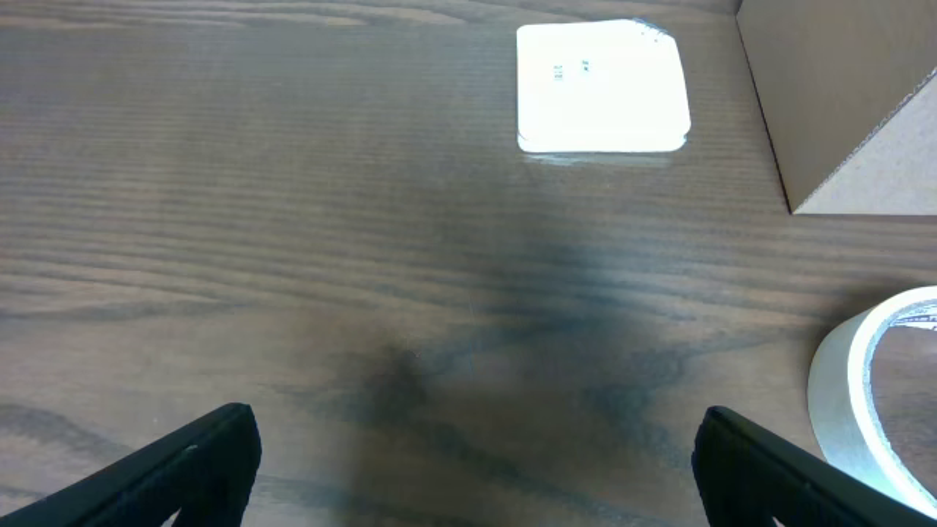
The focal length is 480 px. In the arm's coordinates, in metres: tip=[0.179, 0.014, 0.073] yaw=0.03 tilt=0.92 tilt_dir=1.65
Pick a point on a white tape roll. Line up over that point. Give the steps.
White tape roll: pixel (860, 454)
Spot straight below the gripper: (482, 462)
Offset right in the image ≈ 0.119 m
Offset up in the image ≈ 0.001 m
Image right, in the arm's axes = (cos(yaw), sin(yaw)) = (cos(0.03), sin(0.03)) = (1.000, 0.030)
Image up, in the arm's axes = (-sin(yaw), cos(yaw)) = (-0.030, 1.000)
Move = offset right · image right + offset up · image up = 0.119 · (1.000, 0.030) + 0.001 · (-0.030, 1.000) = (0.119, 0.005) m
Goal = tip + move = (0.179, 0.014) + (0.119, 0.005) = (0.298, 0.019) m
Distance to move = √(0.119² + 0.005²) = 0.119 m
Already lined up (within 0.02 m)? 0.119 ≥ 0.02, so no
